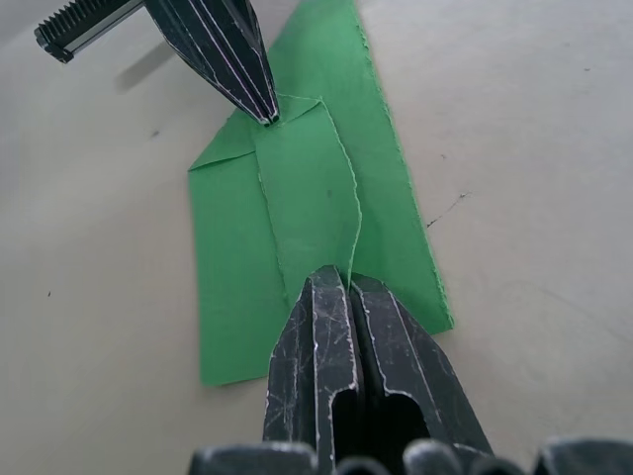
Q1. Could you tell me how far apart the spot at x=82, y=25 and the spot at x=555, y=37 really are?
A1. 17.6 centimetres.

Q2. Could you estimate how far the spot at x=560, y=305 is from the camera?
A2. 8.9 centimetres.

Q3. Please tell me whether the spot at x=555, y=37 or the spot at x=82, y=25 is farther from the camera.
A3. The spot at x=82, y=25.

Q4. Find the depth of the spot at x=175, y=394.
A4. 11.5 centimetres.

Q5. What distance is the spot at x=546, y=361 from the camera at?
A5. 8.6 centimetres.

